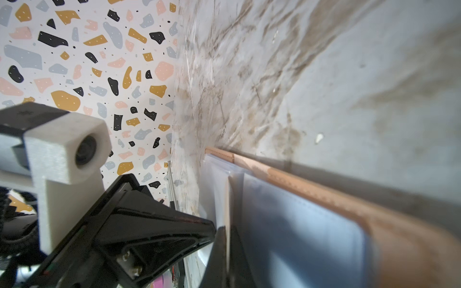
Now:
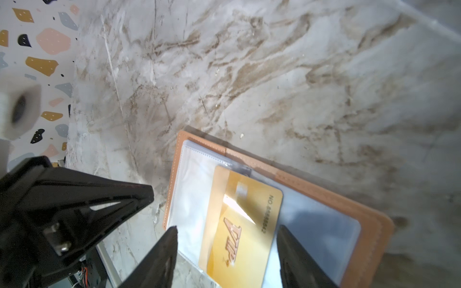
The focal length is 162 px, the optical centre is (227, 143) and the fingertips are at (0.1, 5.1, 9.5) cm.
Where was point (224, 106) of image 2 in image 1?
[287, 87]
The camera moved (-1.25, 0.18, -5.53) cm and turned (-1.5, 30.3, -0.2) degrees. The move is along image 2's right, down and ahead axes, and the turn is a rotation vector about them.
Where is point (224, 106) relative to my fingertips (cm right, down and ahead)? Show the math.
In image 1: (287, 87)
Lens distortion: small
Corrected for the turn = (287, 87) rotated by (1.5, -30.3, 0.2) degrees = (199, 85)
Shift in x = 199 - 224 = -25 px
Pixels from centre = 199 - 227 = -28 px
Depth = (focal length * move right - pixels from centre * move ahead) / shift = (162 * (-1.25) - (-28) * (-5.53)) / (-25) = (-202.5 - 154.84) / (-25) = -357.34 / (-25) = 14.3 cm
Right of the camera ≈ -0.2 cm
Down from the camera ≈ -3.0 cm
From the fingertips = (right, down, depth) - fingertips = (-0.2, -3.0, 14.3) - (0.1, 5.1, 9.5) = (-0.3, -8.1, 4.8) cm
Between the fingers? no
